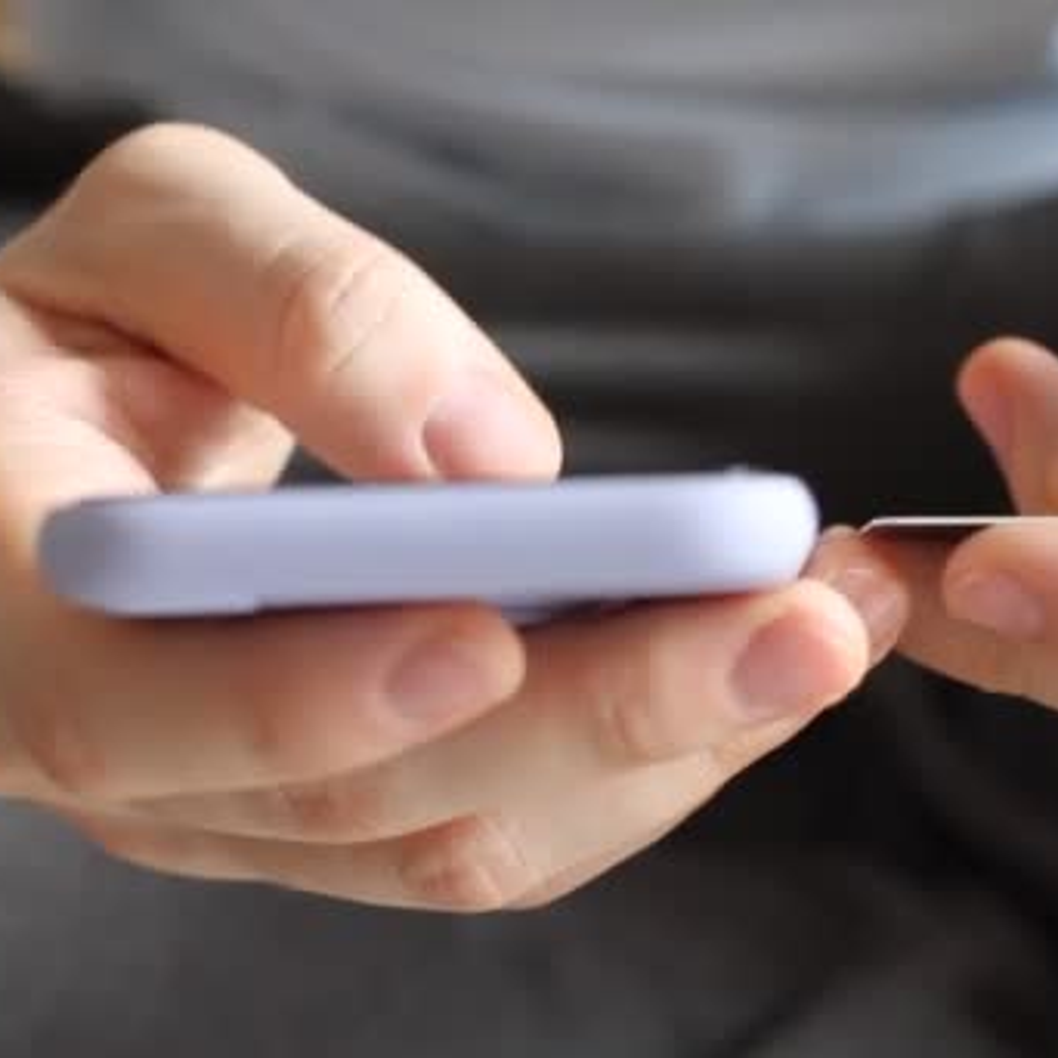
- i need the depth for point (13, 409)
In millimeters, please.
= 372
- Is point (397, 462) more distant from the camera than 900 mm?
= no
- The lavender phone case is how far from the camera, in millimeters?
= 302
